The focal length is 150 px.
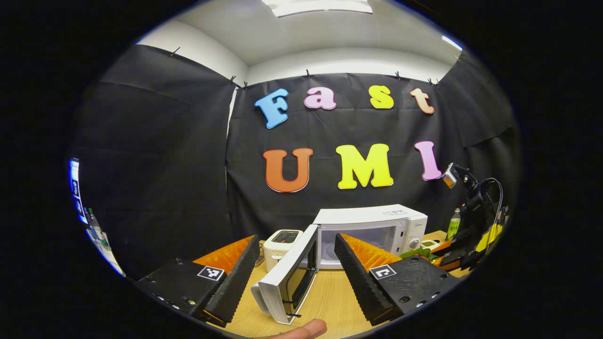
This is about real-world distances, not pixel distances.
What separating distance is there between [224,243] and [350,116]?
1.260 metres

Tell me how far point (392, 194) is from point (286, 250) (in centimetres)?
67.7

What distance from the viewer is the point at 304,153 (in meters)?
0.894

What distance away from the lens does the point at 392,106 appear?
0.820 meters

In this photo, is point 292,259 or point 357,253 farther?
point 292,259

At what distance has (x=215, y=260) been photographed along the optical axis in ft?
0.266

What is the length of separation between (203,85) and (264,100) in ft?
1.564

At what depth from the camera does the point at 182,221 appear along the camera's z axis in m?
0.587

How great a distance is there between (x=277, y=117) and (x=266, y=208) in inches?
26.65

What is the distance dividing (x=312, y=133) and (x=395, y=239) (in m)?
0.783

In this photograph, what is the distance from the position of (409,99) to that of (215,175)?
1.498 m

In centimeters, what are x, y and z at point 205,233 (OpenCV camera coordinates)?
(-56.5, 42.2, 70.0)

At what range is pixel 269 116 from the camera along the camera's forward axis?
95.6 cm

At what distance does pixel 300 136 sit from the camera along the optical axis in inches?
36.01

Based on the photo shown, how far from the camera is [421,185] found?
0.685 metres

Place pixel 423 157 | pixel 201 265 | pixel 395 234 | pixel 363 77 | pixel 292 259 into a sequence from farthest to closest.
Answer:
pixel 363 77, pixel 423 157, pixel 395 234, pixel 292 259, pixel 201 265

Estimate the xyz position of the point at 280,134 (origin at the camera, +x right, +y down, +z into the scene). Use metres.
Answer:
(-0.123, -0.265, 0.935)

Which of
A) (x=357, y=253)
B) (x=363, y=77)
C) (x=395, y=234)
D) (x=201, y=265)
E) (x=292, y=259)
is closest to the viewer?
(x=201, y=265)

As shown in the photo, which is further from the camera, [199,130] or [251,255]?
[199,130]

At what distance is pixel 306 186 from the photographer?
33.78 inches

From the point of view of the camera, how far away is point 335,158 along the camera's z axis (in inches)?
33.90

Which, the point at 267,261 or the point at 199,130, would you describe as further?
the point at 199,130

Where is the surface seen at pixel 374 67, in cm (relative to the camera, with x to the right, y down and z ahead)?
(65.4, -103.2, 89.2)
